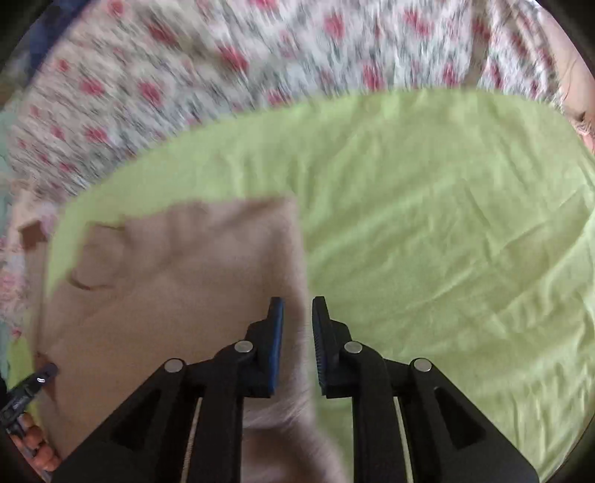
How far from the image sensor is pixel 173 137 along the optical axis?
304 mm

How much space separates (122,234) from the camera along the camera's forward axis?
212mm

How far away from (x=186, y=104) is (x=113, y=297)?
0.29 meters

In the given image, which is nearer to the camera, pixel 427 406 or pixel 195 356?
pixel 427 406

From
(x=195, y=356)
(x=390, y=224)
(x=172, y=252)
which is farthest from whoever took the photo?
(x=172, y=252)

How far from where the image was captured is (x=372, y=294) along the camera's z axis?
144mm

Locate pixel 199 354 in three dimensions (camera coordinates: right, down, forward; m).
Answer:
(-0.068, 0.078, 0.140)

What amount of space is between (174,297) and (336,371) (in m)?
0.15

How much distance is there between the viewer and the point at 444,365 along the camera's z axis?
0.10 meters

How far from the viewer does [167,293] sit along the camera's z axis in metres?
0.17

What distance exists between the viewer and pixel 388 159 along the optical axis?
0.19 metres

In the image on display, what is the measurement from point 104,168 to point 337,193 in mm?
474

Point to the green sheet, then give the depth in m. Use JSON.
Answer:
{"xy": [446, 222], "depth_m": 0.147}

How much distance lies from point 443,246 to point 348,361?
0.12 metres

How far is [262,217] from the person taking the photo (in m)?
0.18

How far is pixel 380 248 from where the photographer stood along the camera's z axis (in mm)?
157

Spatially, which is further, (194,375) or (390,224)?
(390,224)

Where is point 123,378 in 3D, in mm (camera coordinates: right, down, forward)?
(-150, 116, 133)
